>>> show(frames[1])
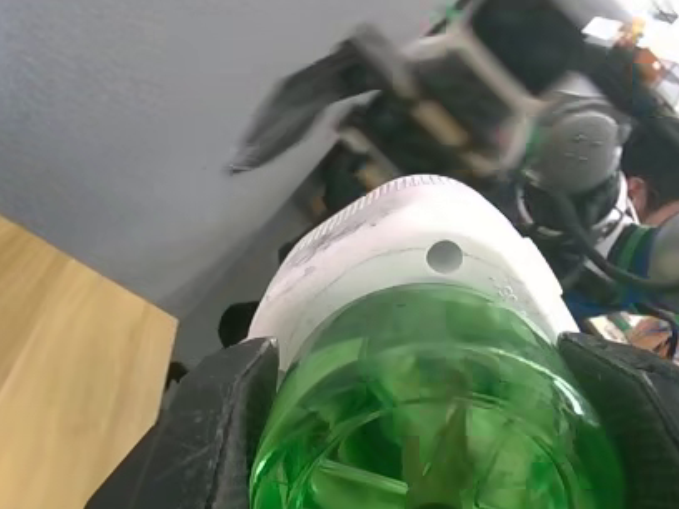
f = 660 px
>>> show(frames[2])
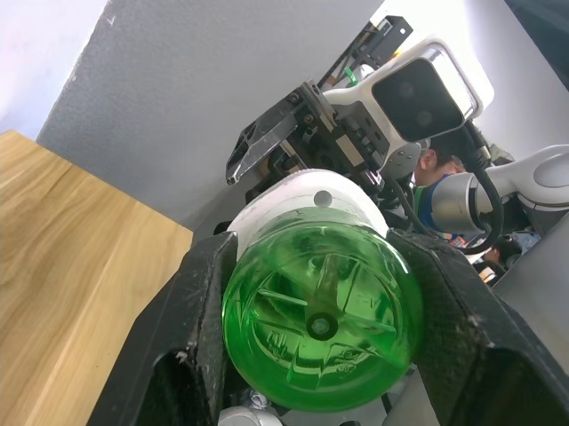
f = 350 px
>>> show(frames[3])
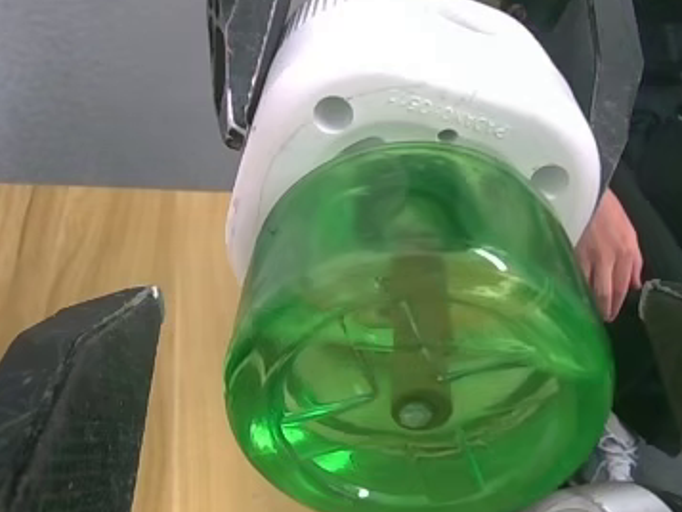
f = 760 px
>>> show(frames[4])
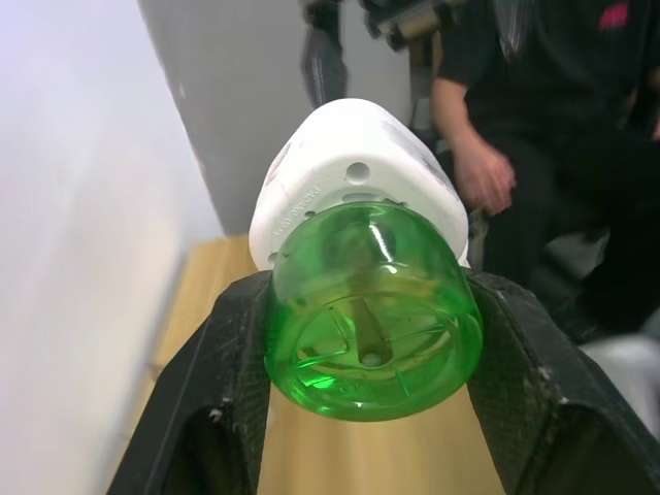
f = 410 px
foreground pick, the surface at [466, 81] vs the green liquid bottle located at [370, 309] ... the green liquid bottle located at [370, 309]
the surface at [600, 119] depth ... 86.3cm
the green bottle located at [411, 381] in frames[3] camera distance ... 9.2cm
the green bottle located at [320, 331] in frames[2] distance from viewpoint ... 7.8cm
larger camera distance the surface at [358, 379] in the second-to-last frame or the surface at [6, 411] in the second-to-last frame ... the surface at [358, 379] in the second-to-last frame
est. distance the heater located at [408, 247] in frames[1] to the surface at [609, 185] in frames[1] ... 22.7cm
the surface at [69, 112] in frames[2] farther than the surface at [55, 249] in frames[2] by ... 26.1cm
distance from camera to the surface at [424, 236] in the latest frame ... 8.3cm
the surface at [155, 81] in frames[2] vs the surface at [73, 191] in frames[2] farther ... the surface at [155, 81] in frames[2]
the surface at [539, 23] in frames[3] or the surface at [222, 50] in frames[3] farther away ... the surface at [539, 23] in frames[3]
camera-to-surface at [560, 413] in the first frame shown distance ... 7.3cm
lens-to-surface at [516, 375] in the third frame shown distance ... 9.0cm
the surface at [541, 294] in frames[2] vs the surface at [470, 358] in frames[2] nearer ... the surface at [470, 358] in frames[2]
